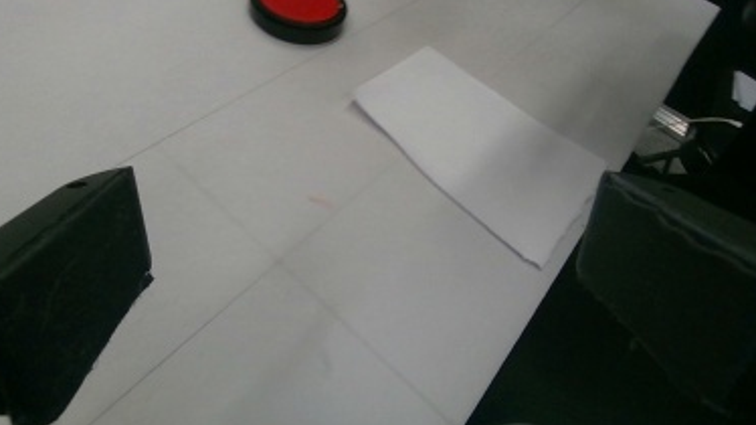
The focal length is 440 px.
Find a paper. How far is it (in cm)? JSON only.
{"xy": [482, 150], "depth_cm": 27.5}
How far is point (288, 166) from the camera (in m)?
0.24
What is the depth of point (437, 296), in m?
0.21
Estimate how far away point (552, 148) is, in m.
0.29
